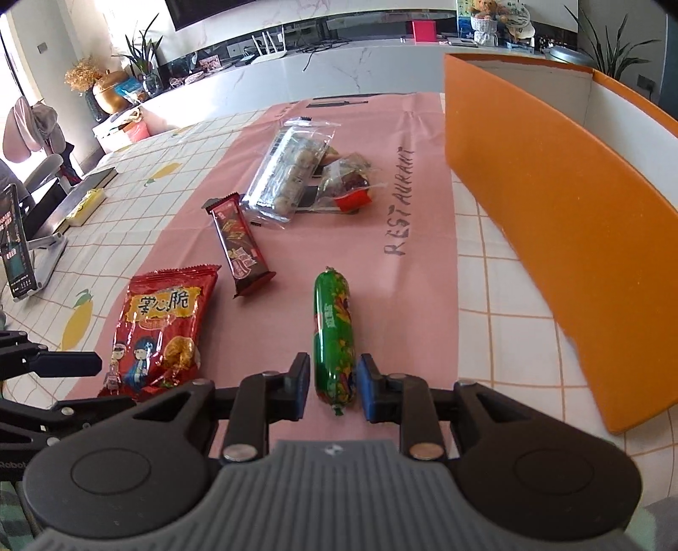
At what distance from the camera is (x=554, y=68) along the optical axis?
209 millimetres

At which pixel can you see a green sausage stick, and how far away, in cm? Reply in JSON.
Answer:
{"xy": [335, 335], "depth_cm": 15.0}

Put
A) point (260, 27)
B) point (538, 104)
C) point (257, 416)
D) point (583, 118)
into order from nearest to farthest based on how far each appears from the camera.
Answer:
point (257, 416) < point (538, 104) < point (583, 118) < point (260, 27)

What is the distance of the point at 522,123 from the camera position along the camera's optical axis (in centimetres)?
15.1

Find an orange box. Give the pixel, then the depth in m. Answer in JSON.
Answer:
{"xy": [551, 203], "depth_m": 0.151}

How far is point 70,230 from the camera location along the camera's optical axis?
38.6cm

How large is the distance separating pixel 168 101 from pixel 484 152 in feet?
7.02

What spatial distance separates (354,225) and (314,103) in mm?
324

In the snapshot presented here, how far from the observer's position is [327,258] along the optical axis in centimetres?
23.6

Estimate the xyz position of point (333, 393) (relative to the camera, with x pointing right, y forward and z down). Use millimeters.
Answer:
(-1, 134, 47)

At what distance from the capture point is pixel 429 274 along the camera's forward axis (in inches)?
8.30

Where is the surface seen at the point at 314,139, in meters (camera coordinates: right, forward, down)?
(-0.019, 0.256, -0.129)

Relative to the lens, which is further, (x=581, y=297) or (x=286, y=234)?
(x=286, y=234)

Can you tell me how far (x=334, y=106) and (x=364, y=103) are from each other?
0.05 metres

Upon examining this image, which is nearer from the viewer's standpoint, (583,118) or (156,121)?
(583,118)

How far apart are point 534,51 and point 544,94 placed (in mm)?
1495

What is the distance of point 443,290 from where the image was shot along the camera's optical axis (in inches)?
7.92

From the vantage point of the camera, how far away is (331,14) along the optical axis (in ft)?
4.18

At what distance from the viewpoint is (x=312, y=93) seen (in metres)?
1.48
